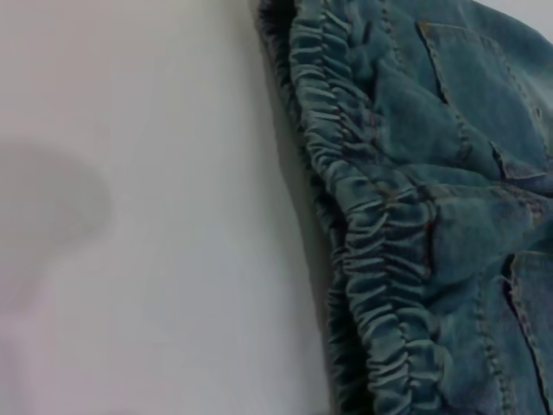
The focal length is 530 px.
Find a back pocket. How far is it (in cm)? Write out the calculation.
Position in the image: (480, 86)
Edges: (442, 25), (532, 174)
Size in the image = √((532 − 442)² + (174 − 25)²) = 174 px
True size ≈ 11.3 cm
Depth = focal length × true size ÷ size in the image = 530 × 11.3 ÷ 174 = 34.4 cm
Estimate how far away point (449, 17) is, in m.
0.359
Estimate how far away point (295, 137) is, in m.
0.249
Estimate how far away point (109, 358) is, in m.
0.164
